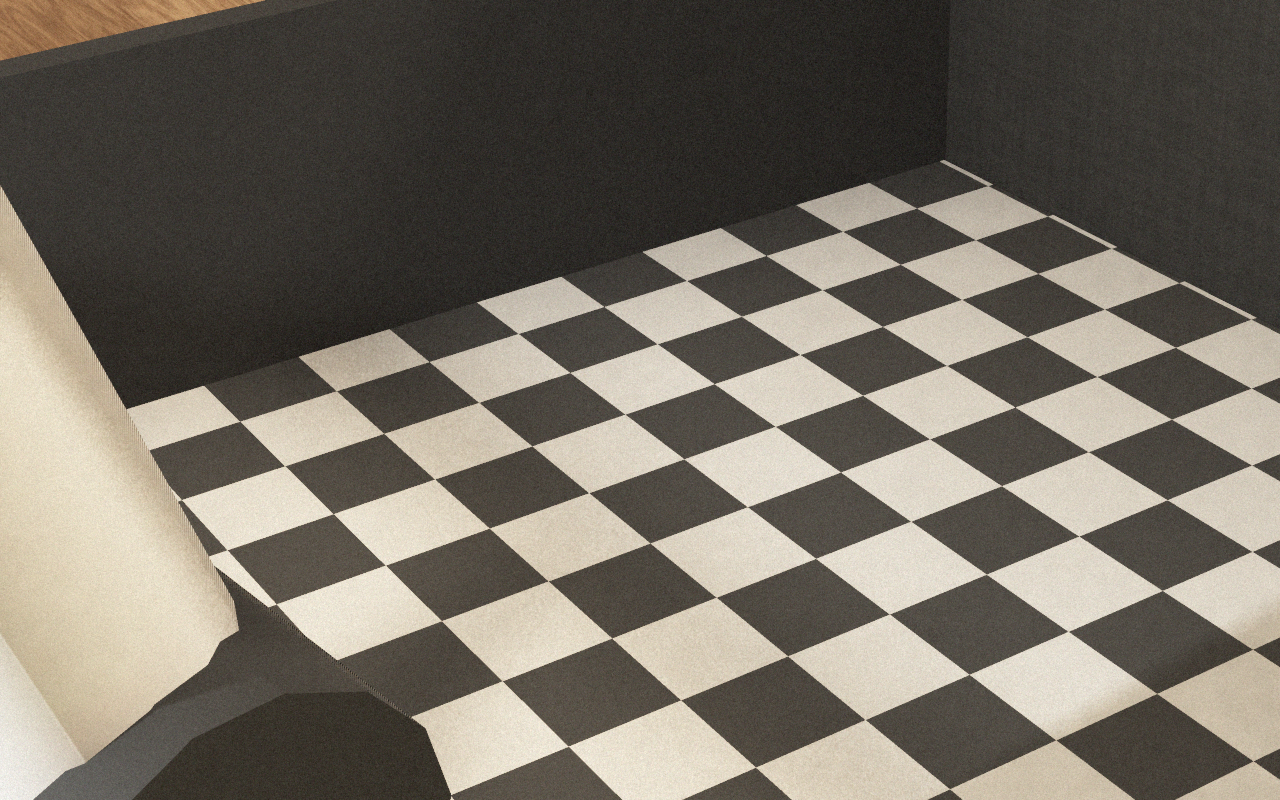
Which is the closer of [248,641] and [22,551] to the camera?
[22,551]

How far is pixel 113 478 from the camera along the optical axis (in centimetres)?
46.1

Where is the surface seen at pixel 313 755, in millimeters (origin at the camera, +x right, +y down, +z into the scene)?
(-68, 75, 491)

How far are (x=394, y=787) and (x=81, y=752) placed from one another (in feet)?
0.234

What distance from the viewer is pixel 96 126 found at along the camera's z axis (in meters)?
1.011

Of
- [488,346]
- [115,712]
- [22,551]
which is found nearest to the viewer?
[22,551]

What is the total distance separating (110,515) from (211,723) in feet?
0.157

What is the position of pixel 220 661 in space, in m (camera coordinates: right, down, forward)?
(-0.088, 0.055, 0.491)

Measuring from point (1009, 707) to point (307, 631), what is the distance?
0.272 meters

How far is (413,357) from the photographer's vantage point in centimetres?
111.0

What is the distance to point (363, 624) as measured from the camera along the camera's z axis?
0.916 metres

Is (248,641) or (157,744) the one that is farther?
(248,641)

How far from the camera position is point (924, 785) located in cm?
81.8

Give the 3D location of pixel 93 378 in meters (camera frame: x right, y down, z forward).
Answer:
(-0.107, -0.004, 0.458)

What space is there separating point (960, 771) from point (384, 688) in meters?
0.217

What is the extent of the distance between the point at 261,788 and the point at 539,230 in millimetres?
696

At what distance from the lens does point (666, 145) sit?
3.881 ft

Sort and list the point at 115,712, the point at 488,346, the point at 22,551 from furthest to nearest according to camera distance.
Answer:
the point at 488,346 > the point at 115,712 > the point at 22,551

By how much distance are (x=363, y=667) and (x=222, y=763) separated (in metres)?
0.417

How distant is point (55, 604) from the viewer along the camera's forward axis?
45.4 centimetres

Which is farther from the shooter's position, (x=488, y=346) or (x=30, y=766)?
(x=488, y=346)

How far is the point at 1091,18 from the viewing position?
1.155m

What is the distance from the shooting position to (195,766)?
47.1 centimetres
